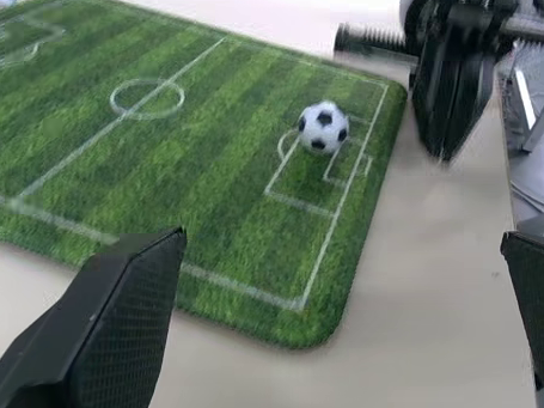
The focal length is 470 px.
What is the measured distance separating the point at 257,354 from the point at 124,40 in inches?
8.72

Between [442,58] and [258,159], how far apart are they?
0.10m

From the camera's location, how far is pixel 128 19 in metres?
0.31

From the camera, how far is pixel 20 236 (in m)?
0.17

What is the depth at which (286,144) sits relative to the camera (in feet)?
0.74

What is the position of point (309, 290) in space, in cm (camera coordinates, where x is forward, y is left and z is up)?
(16.1, -1.3, -3.0)

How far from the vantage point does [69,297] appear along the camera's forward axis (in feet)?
0.23

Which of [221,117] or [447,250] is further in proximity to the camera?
[221,117]

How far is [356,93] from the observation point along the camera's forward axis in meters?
0.27

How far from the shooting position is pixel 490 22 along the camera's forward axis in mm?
210

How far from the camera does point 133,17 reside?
1.035 feet

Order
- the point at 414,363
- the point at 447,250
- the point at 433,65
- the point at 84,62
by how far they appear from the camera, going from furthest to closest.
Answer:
1. the point at 84,62
2. the point at 433,65
3. the point at 447,250
4. the point at 414,363

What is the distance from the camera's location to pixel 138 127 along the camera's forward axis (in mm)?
223

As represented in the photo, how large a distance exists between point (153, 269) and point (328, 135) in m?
0.15

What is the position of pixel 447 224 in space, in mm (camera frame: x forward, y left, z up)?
(199, -76, -9)

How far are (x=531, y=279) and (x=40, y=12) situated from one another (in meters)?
0.32

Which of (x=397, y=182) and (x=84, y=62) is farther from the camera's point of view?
(x=84, y=62)

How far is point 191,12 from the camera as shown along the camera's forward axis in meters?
0.34

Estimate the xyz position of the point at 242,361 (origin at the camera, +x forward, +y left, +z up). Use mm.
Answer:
(141, 9, -47)

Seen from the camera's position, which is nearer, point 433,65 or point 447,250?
point 447,250

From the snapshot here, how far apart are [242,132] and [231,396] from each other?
0.434 feet

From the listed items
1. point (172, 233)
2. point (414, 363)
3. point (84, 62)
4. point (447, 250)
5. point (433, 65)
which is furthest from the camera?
point (84, 62)

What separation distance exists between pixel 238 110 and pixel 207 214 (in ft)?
0.26
